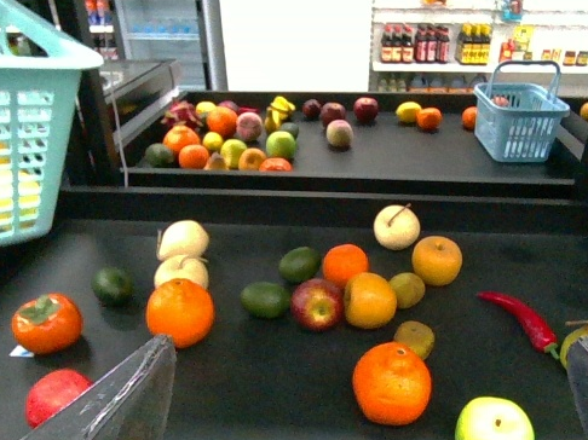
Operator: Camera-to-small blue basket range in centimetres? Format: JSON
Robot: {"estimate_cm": 135.5}
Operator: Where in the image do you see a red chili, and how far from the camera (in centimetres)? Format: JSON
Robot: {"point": [522, 319], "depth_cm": 73.0}
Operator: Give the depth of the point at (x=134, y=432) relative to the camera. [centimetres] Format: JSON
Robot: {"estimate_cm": 8.3}
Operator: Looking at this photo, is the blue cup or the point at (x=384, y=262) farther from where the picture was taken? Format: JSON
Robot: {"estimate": null}
